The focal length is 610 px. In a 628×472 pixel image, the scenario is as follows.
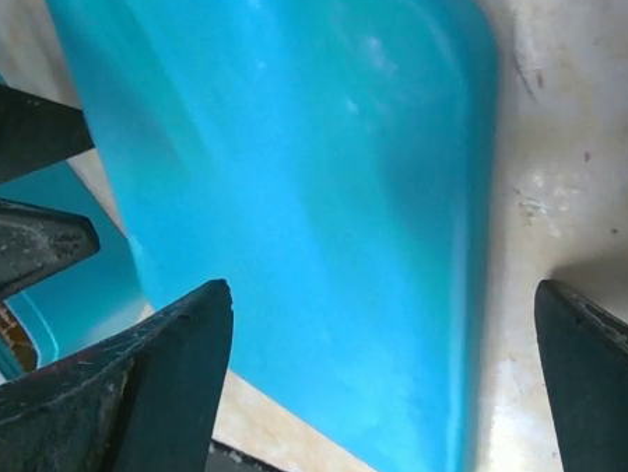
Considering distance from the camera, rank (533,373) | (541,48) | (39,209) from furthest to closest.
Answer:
(39,209), (533,373), (541,48)

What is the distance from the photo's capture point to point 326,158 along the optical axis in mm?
161

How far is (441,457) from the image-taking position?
196 mm

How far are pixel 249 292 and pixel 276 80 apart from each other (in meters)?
0.10

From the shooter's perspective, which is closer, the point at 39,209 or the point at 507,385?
the point at 507,385

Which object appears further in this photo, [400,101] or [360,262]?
[360,262]

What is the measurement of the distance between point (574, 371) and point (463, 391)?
0.06 metres

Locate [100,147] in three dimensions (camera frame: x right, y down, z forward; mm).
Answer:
(-87, -37, 264)

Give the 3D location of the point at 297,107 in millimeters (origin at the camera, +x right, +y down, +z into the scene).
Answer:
(-4, -34, 159)

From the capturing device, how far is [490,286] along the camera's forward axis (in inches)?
6.17

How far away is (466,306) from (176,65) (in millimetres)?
113

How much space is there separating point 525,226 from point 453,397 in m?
0.06

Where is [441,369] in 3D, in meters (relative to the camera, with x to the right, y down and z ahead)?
(0.037, 0.038, 0.171)

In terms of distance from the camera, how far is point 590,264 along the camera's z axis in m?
0.13

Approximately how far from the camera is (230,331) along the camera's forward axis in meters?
0.15

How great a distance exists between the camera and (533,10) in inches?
4.39

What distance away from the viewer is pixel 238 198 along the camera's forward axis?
0.20 m

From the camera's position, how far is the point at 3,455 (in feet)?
0.22

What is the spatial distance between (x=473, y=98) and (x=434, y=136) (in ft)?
0.04

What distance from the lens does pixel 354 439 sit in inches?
9.24

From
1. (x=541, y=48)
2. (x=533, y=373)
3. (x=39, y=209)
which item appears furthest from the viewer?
(x=39, y=209)

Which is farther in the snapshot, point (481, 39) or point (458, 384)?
point (458, 384)

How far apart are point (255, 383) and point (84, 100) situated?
0.448 feet
